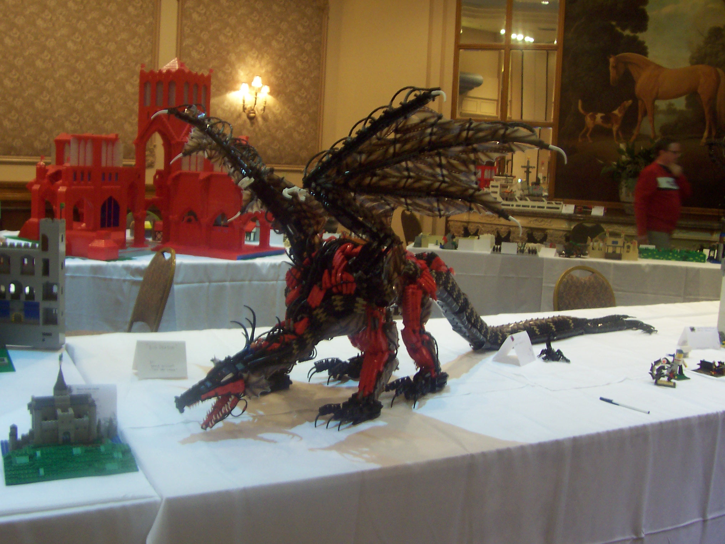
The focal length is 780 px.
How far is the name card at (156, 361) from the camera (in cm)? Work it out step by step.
Opposite edges: (133, 359), (186, 359)
Real span ≈ 15.2 cm
Span in pixels = 186 - 133 = 53 px
Depth = focal length · real span / span in pixels = 780 · 15.2 / 53 = 223.7 cm
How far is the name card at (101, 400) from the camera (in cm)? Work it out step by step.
Opposite edges: (71, 393), (116, 393)
Real span ≈ 10.0 cm
Span in pixels = 116 - 71 = 45 px
Depth = focal length · real span / span in pixels = 780 · 10.0 / 45 = 173.3 cm
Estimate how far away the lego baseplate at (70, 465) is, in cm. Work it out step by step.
Opposite edges: (4, 468), (132, 455)
Real span ≈ 25.7 cm
Span in pixels = √((132 - 4)² + (468 - 455)²) = 129 px
Depth = focal length · real span / span in pixels = 780 · 25.7 / 129 = 155.4 cm
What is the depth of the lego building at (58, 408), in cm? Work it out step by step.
Opposite edges: (61, 353), (61, 444)
Real span ≈ 18.7 cm
Span in pixels = 444 - 353 = 91 px
Depth = focal length · real span / span in pixels = 780 · 18.7 / 91 = 160.3 cm
